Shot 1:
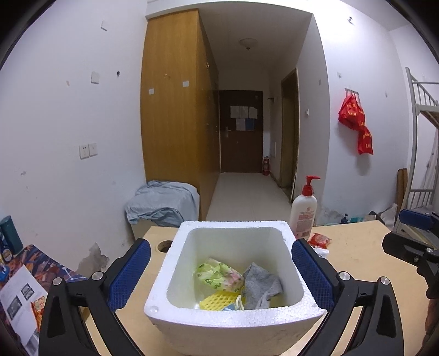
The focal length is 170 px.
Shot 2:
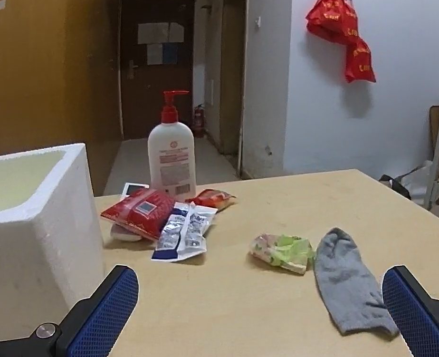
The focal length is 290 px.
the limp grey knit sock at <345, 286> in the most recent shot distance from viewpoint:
0.302 meters.
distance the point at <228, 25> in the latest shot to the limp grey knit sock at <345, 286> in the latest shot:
3.010 meters.
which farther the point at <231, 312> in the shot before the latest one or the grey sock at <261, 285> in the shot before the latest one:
The grey sock at <261, 285> in the shot before the latest one.
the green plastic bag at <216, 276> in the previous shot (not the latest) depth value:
0.256 meters.
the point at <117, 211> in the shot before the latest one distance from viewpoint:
1.202 meters.
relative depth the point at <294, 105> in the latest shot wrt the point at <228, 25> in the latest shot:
-1.103 meters.
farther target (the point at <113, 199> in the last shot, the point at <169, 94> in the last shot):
The point at <113, 199> in the last shot.
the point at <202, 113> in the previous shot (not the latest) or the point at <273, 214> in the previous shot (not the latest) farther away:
The point at <273, 214> in the previous shot (not the latest).
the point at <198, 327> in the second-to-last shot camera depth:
0.111 meters.
